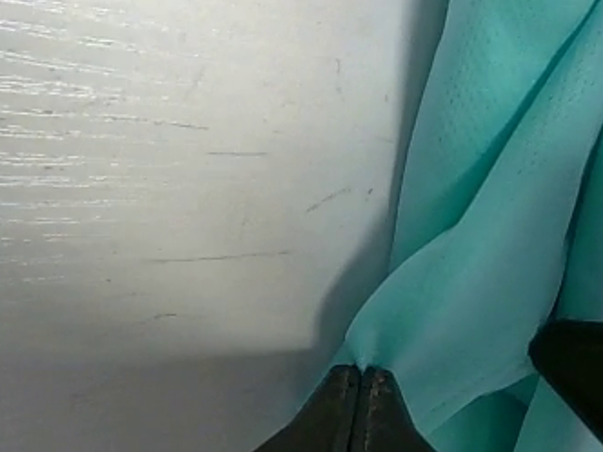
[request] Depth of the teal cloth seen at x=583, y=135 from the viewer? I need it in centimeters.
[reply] 14.1 centimeters
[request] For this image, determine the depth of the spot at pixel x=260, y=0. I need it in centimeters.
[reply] 11.6 centimeters
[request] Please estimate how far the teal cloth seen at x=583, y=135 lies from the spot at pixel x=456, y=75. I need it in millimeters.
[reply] 30 millimeters
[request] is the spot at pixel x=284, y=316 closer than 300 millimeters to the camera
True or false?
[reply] true
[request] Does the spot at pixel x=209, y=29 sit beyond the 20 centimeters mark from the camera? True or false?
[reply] false
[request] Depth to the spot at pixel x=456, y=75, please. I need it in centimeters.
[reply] 13.5 centimeters
